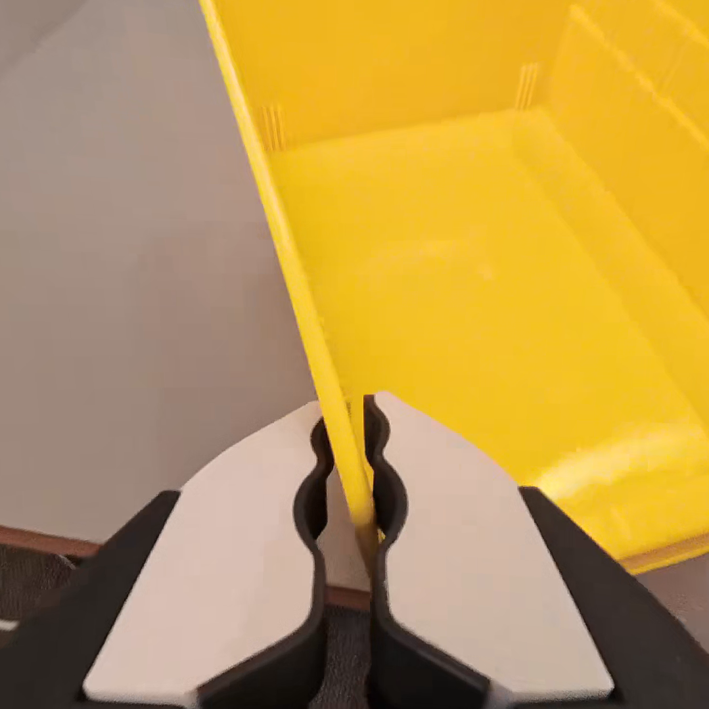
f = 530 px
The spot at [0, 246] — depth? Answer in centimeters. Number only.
34.0
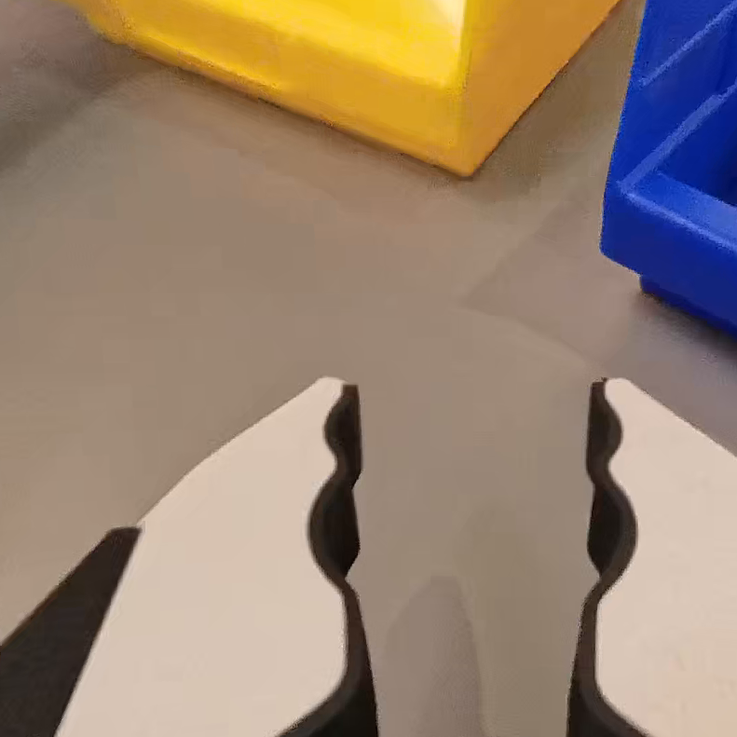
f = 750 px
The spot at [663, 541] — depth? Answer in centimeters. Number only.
8.4
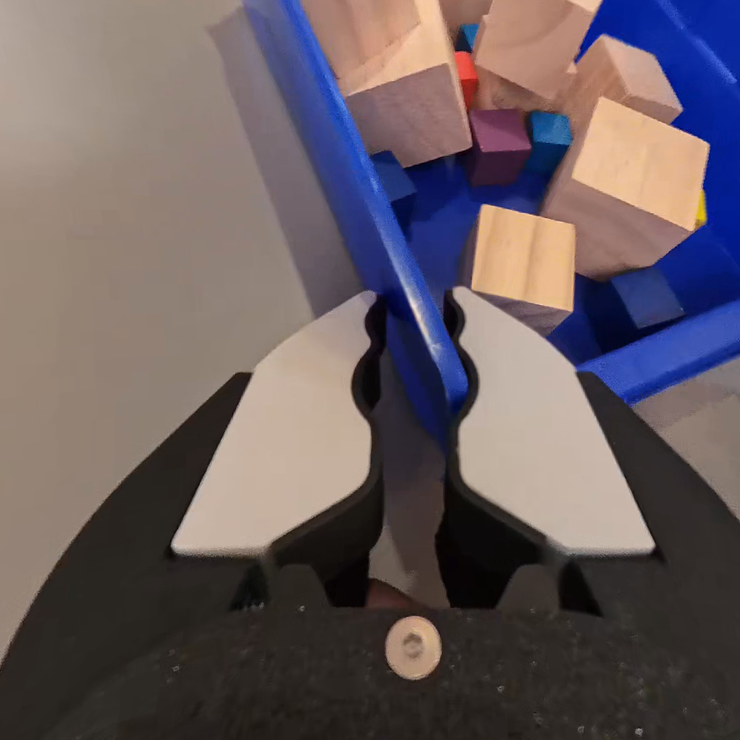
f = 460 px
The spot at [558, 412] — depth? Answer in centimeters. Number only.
8.2
